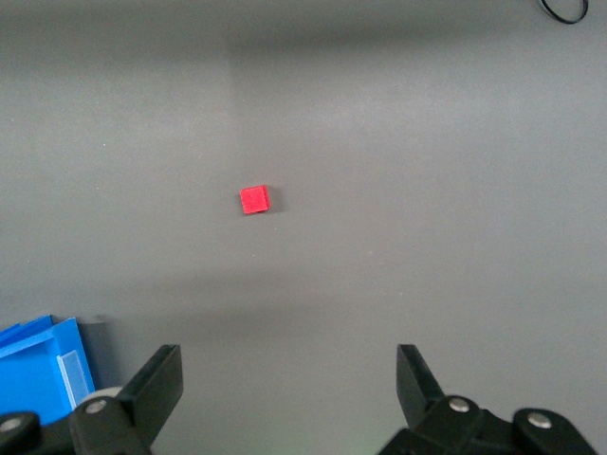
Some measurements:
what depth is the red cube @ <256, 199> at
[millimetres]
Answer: 566
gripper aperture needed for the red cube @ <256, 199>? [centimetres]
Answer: 4.0
